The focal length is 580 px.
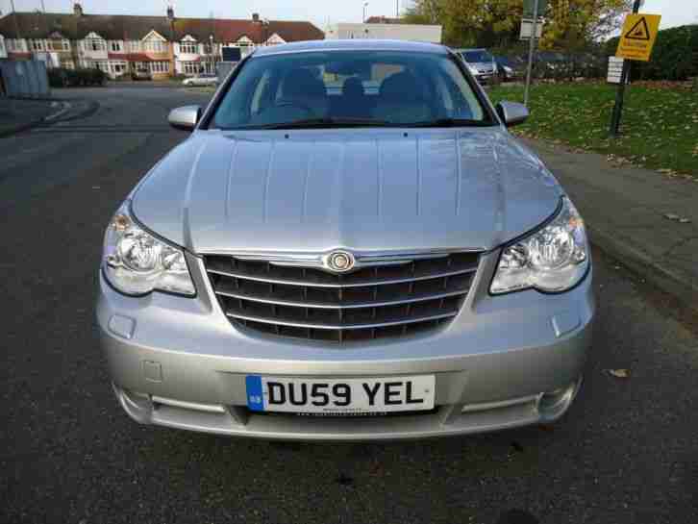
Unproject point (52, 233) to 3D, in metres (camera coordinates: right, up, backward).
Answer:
(-2.67, 0.26, -5.22)

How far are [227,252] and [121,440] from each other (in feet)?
3.37

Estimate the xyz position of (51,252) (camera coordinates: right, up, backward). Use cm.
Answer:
(-240, 8, -469)

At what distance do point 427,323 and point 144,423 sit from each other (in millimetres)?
1019

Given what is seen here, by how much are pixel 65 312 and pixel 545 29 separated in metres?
35.8

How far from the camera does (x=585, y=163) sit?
7699 mm

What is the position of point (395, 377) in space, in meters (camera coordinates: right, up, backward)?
(0.14, -0.35, -1.77)

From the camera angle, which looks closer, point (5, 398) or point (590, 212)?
point (5, 398)

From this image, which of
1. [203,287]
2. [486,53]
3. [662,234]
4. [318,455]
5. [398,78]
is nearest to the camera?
[203,287]

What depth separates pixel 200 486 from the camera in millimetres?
2086

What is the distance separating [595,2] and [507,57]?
8101mm

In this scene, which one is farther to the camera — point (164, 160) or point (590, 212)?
point (590, 212)

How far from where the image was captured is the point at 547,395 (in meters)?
1.97

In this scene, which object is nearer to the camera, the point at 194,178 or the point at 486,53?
the point at 194,178

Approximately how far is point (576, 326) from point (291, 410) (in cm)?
97

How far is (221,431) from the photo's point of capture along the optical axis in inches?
73.5

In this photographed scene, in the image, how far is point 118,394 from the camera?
2076mm

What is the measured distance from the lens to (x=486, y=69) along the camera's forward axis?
2386 cm

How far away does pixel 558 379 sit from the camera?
1897 mm

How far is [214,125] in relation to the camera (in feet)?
10.2

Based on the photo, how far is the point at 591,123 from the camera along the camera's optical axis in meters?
11.2

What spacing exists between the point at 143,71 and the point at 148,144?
75.3m

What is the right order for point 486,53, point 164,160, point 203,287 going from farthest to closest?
point 486,53, point 164,160, point 203,287
